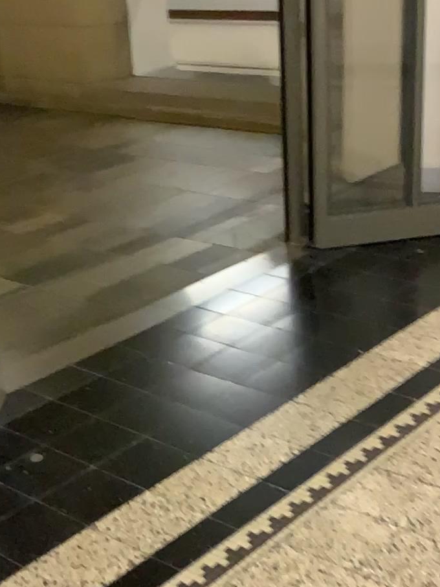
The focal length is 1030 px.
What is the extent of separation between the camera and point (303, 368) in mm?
3169

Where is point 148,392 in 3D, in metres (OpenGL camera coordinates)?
(-0.21, -0.30, -3.07)

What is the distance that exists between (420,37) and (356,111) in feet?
1.60

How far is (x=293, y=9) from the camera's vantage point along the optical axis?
3979mm

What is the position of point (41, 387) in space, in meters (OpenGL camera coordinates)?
(-0.55, -0.29, -3.15)

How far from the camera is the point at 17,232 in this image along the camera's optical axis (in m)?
4.69

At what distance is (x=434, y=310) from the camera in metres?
3.55

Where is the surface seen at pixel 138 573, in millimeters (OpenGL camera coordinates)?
(-181, -617, -2248)

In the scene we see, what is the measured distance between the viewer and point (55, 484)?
2.61 metres

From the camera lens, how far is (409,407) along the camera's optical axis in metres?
2.90

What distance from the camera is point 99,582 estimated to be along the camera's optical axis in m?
2.23

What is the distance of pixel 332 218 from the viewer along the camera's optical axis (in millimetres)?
4379

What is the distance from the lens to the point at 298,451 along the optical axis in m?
2.70
